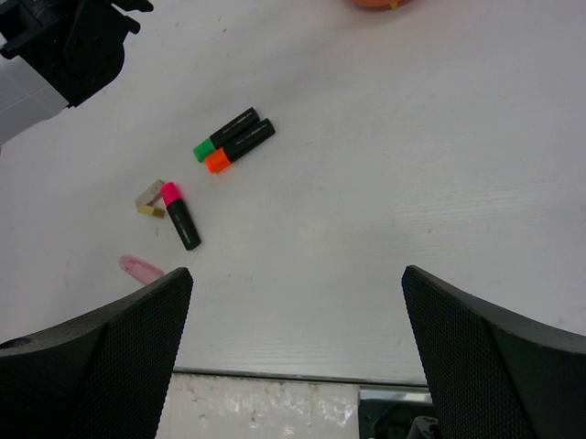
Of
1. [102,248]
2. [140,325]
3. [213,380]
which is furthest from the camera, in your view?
[102,248]

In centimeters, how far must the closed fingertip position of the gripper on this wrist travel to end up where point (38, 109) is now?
25.7

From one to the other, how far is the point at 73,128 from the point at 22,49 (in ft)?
1.582

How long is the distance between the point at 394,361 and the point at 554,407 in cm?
31.8

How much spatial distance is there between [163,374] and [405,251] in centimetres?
30.0

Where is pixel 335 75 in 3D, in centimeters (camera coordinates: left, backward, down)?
(-4.4, -45.1, -18.8)

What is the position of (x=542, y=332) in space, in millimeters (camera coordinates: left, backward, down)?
(-56, -82, 25)

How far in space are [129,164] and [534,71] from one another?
0.558 metres

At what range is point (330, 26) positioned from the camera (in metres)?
0.469

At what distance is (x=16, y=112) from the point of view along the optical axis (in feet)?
0.872

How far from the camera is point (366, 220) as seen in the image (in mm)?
399

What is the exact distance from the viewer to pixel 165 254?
50.9 cm

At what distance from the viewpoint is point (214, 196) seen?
1.616 ft

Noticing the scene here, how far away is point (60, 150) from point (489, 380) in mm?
779

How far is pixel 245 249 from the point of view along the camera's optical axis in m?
0.456

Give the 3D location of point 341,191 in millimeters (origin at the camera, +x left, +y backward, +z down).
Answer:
(-48, -418, -39)

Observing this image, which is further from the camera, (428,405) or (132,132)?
(132,132)

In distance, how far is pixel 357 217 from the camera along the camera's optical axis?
0.404 meters

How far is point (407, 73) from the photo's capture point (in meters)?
0.412

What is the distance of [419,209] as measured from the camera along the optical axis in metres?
0.378

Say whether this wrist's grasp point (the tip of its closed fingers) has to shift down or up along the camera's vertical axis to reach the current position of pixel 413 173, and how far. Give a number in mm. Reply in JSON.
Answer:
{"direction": "up", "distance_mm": 74}

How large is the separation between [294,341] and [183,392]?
0.537ft

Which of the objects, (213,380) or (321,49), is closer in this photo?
(213,380)

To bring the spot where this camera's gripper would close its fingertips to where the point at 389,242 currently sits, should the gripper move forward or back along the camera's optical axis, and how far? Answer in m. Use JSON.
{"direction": "forward", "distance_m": 0.235}

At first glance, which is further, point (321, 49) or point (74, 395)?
point (321, 49)

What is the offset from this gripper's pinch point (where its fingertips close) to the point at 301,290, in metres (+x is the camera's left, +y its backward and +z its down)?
(-0.003, -0.265, 0.057)

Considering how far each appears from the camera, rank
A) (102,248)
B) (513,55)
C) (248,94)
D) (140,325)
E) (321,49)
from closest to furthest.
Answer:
1. (140,325)
2. (513,55)
3. (321,49)
4. (248,94)
5. (102,248)
